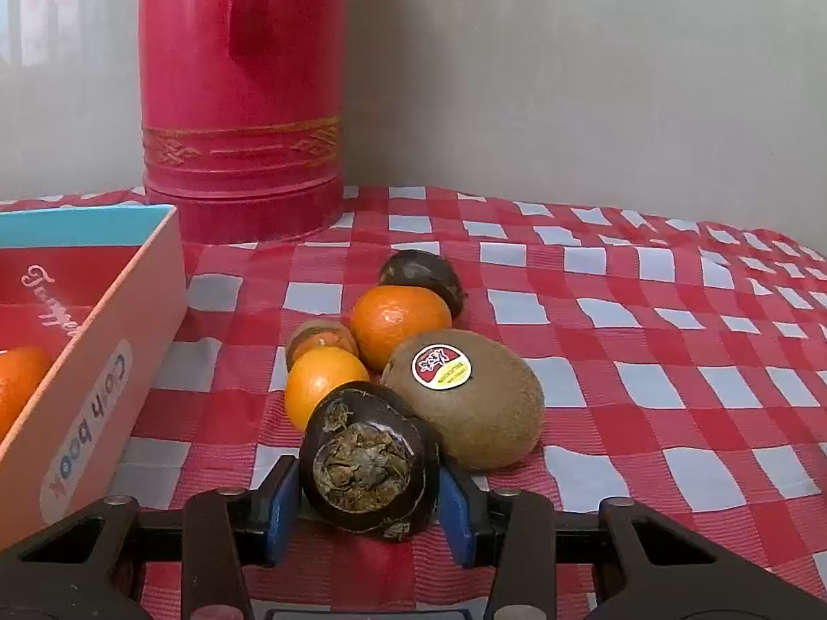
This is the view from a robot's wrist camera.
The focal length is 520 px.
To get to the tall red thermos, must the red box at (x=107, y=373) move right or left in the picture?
right
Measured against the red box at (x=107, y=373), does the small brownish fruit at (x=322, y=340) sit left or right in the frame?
right
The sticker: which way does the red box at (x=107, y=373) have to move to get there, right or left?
right
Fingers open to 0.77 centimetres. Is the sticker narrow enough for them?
nope
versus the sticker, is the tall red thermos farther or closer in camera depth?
farther
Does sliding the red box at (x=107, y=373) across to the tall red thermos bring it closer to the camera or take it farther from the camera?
farther
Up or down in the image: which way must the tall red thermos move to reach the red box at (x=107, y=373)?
down
